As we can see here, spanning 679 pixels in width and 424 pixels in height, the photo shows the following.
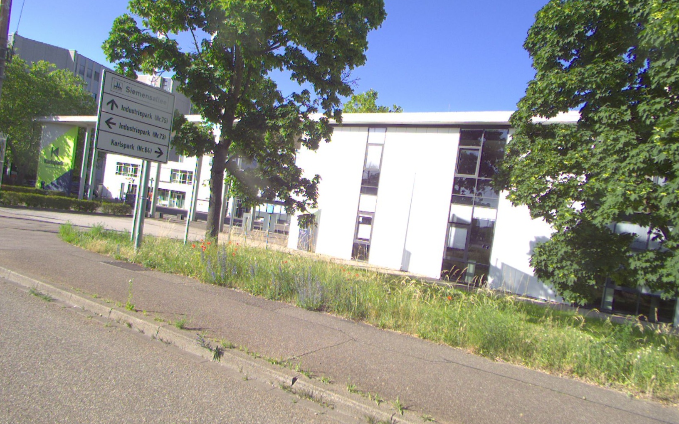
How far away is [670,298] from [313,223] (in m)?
9.68

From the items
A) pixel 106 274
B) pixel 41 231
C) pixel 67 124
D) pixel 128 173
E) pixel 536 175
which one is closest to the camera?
pixel 106 274

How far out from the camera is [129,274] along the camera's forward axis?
8.23 metres

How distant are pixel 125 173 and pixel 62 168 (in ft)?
117

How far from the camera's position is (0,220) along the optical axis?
16.2m

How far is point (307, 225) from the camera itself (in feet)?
45.6

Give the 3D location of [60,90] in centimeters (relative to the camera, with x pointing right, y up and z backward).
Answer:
(-3023, 1265, -4496)

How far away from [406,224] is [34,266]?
689 inches

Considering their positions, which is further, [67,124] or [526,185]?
[67,124]

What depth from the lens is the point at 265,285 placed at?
25.4ft

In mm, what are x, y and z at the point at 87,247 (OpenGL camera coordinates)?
(-6801, -926, -11080)

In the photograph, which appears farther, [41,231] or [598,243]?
[41,231]

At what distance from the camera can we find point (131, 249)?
13277 millimetres

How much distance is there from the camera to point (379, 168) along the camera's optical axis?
23482mm

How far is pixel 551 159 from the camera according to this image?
28.2 ft

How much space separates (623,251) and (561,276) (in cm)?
133

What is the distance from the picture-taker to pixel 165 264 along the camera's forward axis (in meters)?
9.68

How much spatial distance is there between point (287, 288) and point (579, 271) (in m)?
5.67

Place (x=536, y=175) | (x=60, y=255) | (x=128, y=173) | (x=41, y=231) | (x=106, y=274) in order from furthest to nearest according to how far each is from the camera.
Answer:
(x=128, y=173) → (x=41, y=231) → (x=60, y=255) → (x=536, y=175) → (x=106, y=274)

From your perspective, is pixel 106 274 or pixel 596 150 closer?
pixel 106 274

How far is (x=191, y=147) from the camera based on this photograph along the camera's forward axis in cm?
1358

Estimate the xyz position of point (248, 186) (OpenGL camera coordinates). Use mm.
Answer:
(-3120, 822, -14008)

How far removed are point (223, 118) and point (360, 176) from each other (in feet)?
39.7
